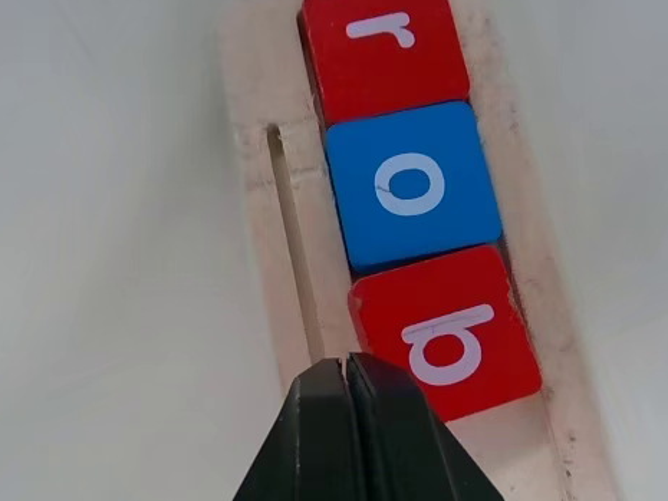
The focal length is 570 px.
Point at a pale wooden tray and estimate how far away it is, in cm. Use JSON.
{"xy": [536, 444], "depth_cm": 11.2}
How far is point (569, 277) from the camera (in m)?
0.125
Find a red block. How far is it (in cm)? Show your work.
Pixel: (441, 317)
Edges: (419, 262), (468, 414)
Apparent size = √((468 − 419)² + (414 − 262)²) = 160 px
Physical size ≈ 2.9 cm
Depth = focal length × physical size / apparent size = 570 × 2.9 / 160 = 10.3 cm
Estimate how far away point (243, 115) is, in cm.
12.6
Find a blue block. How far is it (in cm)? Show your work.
Pixel: (408, 170)
Edges: (336, 201), (486, 168)
Apparent size = √((486 − 336)² + (201 − 168)²) = 154 px
Physical size ≈ 3.0 cm
Depth = focal length × physical size / apparent size = 570 × 3.0 / 154 = 11.1 cm
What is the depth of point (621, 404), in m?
0.121
